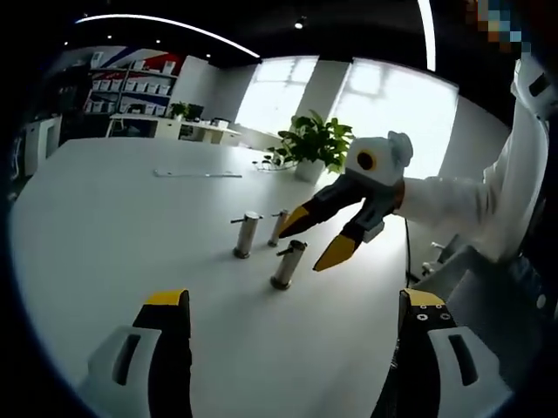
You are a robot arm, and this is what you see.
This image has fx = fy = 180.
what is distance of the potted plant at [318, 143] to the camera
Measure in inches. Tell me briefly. Looking through the camera, the potted plant at [318, 143] is about 33.0 in away.
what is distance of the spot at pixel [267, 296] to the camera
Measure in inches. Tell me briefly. Looking through the camera, the spot at pixel [267, 296] is about 7.9 in away.
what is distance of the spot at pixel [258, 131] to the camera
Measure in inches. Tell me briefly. Looking through the camera, the spot at pixel [258, 131] is about 140.9 in away.
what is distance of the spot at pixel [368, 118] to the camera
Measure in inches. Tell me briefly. Looking through the camera, the spot at pixel [368, 118] is about 88.9 in away.
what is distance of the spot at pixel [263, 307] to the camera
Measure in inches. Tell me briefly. Looking through the camera, the spot at pixel [263, 307] is about 7.2 in away.
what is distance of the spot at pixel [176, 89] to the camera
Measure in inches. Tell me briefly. Looking through the camera, the spot at pixel [176, 89] is about 140.7 in away.
